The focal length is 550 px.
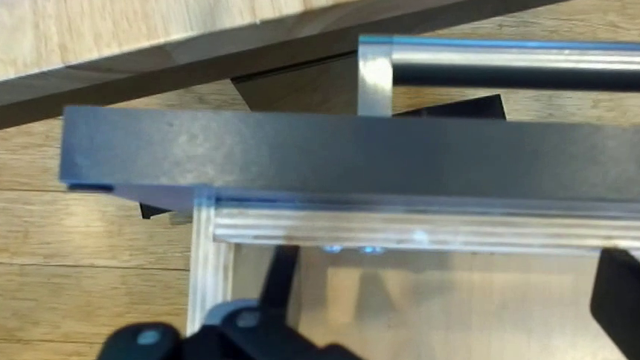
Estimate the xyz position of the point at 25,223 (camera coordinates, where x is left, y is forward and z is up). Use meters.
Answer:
(0.578, 1.100, -0.087)

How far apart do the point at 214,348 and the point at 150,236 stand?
40.18 inches

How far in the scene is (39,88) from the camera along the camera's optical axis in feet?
0.955

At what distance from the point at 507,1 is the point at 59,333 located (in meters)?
1.048

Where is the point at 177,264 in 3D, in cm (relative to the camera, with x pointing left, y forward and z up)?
(27.8, 107.2, -16.6)

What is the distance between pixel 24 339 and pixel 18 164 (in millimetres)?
343

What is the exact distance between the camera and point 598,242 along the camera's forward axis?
0.158 meters

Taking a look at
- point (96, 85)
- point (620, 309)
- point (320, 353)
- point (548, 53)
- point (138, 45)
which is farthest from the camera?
point (96, 85)

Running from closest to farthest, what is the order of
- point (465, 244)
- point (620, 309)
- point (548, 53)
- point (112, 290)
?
point (620, 309) < point (465, 244) < point (548, 53) < point (112, 290)

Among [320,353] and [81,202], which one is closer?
[320,353]

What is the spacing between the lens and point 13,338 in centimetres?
107.2

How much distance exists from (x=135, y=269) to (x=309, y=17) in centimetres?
91.1

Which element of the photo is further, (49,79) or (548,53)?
(49,79)

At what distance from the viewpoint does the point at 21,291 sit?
108.3 cm

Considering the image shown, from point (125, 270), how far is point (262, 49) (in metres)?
0.880

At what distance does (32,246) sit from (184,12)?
3.229 feet

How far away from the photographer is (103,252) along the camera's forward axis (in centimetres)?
108.4

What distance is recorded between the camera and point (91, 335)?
1.066m

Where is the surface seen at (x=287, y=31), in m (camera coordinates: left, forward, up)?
(0.016, 0.288, 0.077)

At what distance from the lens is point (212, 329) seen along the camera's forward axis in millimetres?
117

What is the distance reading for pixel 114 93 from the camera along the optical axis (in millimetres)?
321

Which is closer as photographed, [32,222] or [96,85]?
[96,85]

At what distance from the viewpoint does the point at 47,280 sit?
108.3 centimetres
